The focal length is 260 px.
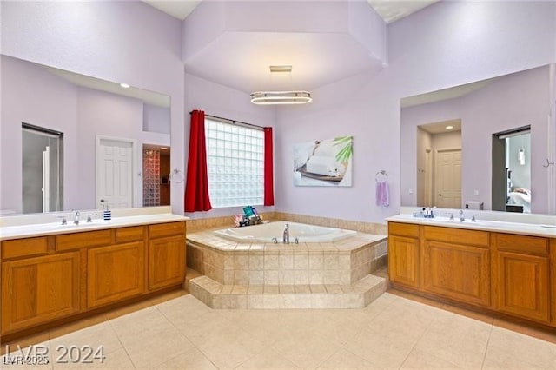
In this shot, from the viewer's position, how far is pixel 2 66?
2.28 metres

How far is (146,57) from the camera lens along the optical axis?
3.18m

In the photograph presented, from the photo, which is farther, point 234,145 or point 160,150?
point 234,145

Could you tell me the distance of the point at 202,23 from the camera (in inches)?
121

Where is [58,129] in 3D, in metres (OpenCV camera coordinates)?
(-2.20, -0.55, 2.56)

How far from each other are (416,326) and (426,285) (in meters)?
0.60

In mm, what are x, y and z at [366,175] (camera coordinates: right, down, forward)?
(1304, -135, 3781)

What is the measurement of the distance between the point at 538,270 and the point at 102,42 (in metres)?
4.71

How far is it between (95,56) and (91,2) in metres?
0.55

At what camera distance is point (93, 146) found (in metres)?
2.78

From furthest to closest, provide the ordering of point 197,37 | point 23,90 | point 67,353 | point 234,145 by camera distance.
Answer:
1. point 234,145
2. point 197,37
3. point 23,90
4. point 67,353

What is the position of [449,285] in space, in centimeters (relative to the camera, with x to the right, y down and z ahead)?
(169, 99, 252)

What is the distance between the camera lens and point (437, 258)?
260cm

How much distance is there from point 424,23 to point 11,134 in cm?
456

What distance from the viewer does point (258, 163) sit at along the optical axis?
15.7 feet

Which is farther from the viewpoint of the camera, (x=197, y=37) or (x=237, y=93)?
(x=237, y=93)

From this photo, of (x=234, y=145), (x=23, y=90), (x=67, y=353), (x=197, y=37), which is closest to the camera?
(x=67, y=353)

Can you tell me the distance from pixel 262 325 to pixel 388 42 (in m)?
3.76

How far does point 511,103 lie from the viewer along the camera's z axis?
2633 millimetres

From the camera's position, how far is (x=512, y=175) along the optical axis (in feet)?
8.51

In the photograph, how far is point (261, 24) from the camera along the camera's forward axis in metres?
2.74

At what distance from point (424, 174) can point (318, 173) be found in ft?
5.30

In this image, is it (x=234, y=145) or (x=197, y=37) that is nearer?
(x=197, y=37)
